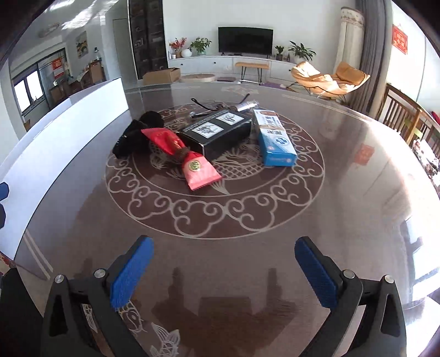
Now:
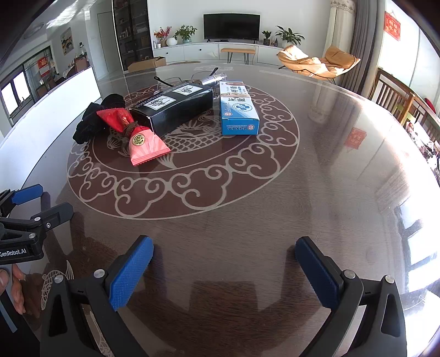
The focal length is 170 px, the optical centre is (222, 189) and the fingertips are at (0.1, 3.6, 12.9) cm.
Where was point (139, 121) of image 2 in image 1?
[191, 147]
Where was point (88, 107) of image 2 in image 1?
[131, 124]
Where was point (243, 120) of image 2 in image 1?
[284, 155]
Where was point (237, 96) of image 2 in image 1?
[274, 128]
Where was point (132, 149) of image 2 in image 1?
[188, 174]
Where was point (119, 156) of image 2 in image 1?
[168, 177]
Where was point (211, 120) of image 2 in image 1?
[252, 150]
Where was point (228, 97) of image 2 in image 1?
[266, 129]
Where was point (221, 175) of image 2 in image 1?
[268, 202]
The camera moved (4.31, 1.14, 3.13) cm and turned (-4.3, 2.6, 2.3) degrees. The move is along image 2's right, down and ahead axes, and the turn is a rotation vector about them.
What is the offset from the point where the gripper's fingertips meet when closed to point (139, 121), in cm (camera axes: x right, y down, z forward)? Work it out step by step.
Match in image 1: (191, 147)
Lens distortion: too large to triangulate
Estimated depth ≈ 17.3 cm
Right of the camera ≈ -10.0 cm
Down from the camera ≈ -8.1 cm
Offset = (right, down, depth) − fingertips = (-10.0, -8.1, 17.3) − (0.1, 3.6, 12.9) = (-10.1, -11.7, 4.4) cm
If I closed now, would that point be between the fingertips? no
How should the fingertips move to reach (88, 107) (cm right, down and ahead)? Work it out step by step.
Match in image 1: (131, 124)
Lens distortion: too large to triangulate
Estimated depth ≈ 16.2 cm
Right of the camera ≈ -19.0 cm
Down from the camera ≈ -11.6 cm
Offset = (right, down, depth) − fingertips = (-19.0, -11.6, 16.2) − (0.1, 3.6, 12.9) = (-19.1, -15.2, 3.3) cm
If I closed now, would that point be between the fingertips? no
